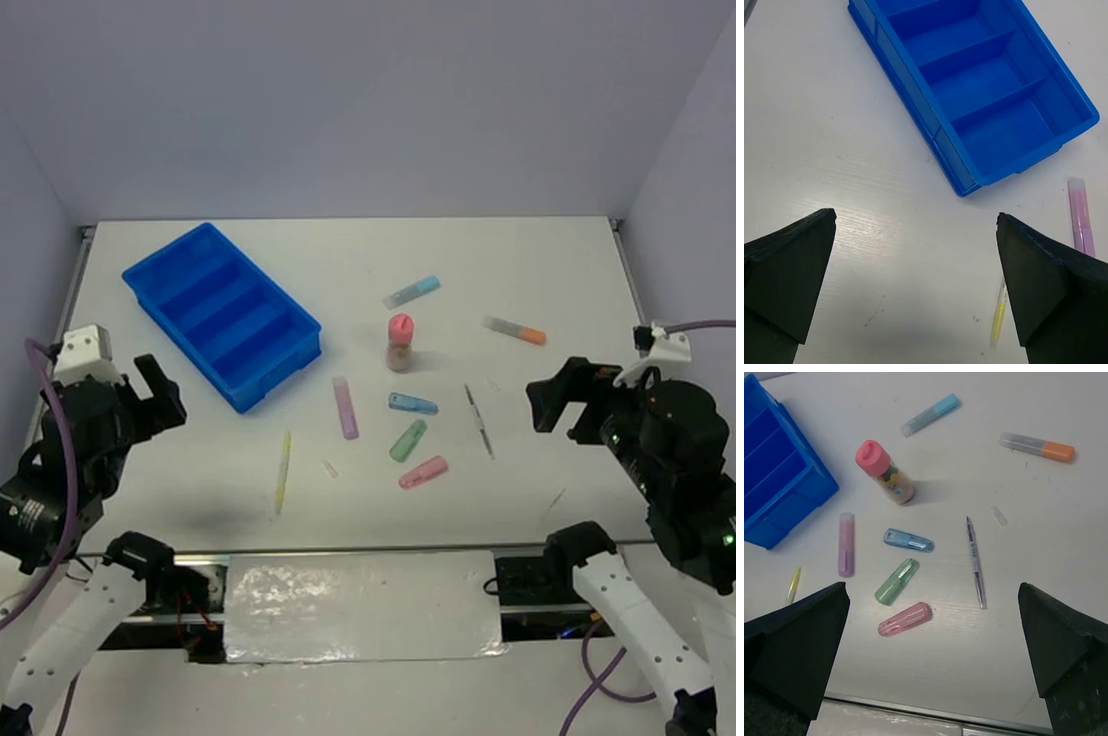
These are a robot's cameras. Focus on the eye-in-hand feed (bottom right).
Measured across, the pink stick at (905, 618) comes to 2.8 cm.
Taking its longest dimension, the pink stick at (905, 618) measures about 8.9 cm.
